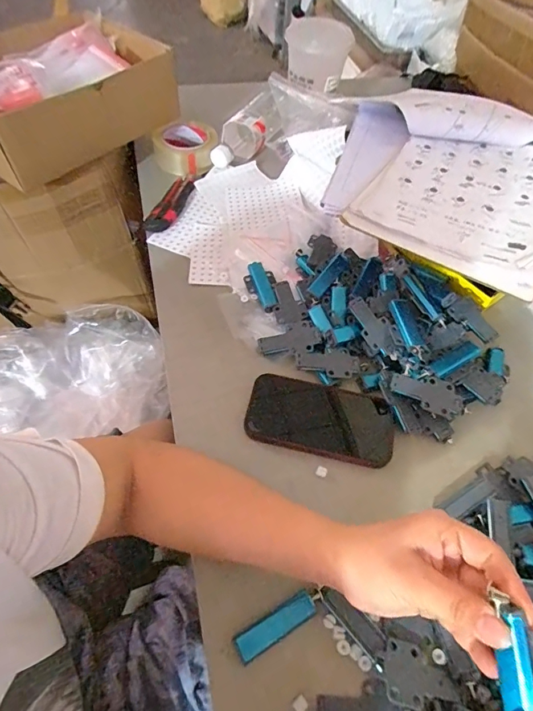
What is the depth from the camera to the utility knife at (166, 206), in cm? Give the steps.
Edge pixels: (193, 179), (149, 233)
Real size across the view ≈ 11.3 cm
Size in pixels = √((193 − 149)² + (233 − 179)²) = 70 px
Focal length ≈ 400 px
Depth = focal length × real size ÷ size in pixels = 400 × 11.3 ÷ 70 = 64.6 cm
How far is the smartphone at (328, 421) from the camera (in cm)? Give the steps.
Edge pixels: (247, 404), (394, 438)
Real size across the view ≈ 17.1 cm
Size in pixels = √((394 − 247)² + (438 − 404)²) = 151 px
Depth = focal length × real size ÷ size in pixels = 400 × 17.1 ÷ 151 = 45.3 cm
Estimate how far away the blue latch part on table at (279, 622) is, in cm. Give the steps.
Edge pixels: (237, 653), (313, 599)
Real size across the view ≈ 8.2 cm
Size in pixels = √((313 − 237)² + (653 − 599)²) = 93 px
Depth = focal length × real size ÷ size in pixels = 400 × 8.2 ÷ 93 = 35.3 cm
